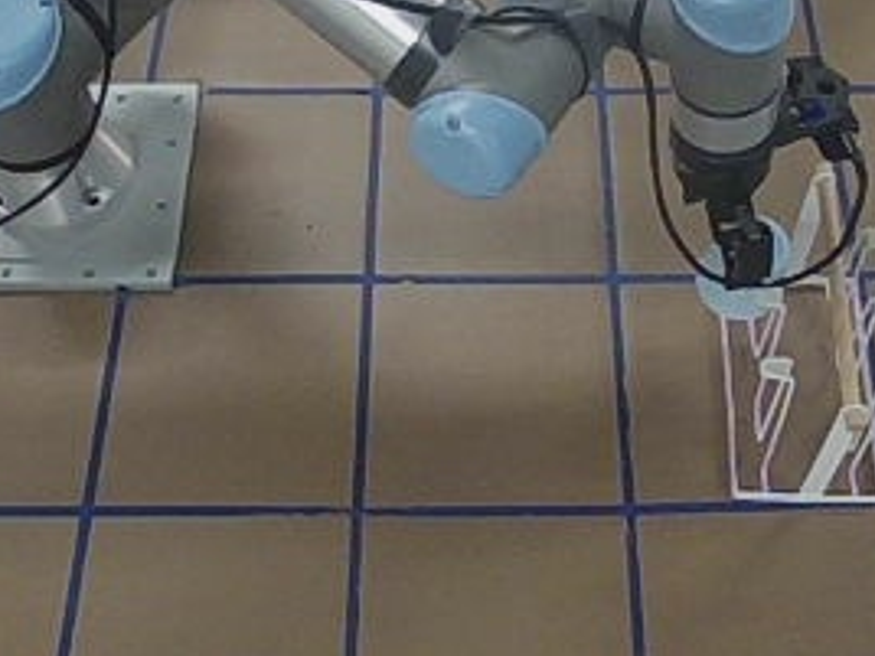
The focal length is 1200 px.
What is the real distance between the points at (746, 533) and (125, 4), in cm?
73.0
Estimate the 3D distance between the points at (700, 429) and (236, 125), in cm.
57.9
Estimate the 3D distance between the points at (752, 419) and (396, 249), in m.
0.38
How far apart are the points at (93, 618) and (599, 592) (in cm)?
42.7
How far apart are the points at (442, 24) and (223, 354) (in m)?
0.52
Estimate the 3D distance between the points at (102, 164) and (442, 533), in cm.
48.7
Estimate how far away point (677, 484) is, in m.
1.07
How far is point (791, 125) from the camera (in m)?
0.86
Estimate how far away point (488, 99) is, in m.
0.71
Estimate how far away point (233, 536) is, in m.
1.05
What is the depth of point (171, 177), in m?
1.22
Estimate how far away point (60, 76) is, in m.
1.06
